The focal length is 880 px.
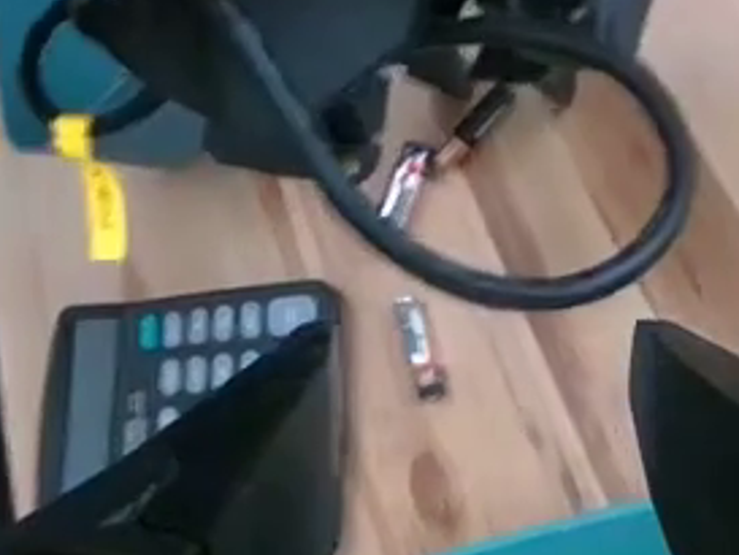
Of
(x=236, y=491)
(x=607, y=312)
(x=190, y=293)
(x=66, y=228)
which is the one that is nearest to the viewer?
(x=236, y=491)

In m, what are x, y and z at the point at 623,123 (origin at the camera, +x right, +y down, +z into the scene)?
(0.098, -0.059, 0.330)

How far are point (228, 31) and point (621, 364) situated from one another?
0.660 feet

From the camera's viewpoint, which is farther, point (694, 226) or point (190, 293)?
point (190, 293)

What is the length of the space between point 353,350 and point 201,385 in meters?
0.071

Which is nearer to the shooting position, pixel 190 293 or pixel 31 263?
pixel 190 293

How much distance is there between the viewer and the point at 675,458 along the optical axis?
0.303ft

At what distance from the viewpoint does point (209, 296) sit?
41.1 centimetres

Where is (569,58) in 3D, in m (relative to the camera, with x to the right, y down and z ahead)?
(0.054, -0.059, 0.230)

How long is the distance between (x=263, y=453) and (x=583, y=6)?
0.189m

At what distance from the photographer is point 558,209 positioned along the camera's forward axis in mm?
341

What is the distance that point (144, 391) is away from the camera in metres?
0.413

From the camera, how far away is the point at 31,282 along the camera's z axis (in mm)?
536

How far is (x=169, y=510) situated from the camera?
2.49 inches

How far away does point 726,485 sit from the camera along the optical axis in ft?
0.266

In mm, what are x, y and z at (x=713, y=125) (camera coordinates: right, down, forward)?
(125, -55, 310)

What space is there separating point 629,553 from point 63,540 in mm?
251

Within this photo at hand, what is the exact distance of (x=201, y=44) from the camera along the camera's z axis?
178mm

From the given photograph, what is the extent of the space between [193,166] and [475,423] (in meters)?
0.217

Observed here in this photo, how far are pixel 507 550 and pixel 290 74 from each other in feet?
0.481

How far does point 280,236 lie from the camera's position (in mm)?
424

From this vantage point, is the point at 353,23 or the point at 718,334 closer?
the point at 353,23

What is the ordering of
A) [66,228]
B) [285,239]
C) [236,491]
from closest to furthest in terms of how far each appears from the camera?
[236,491] → [285,239] → [66,228]
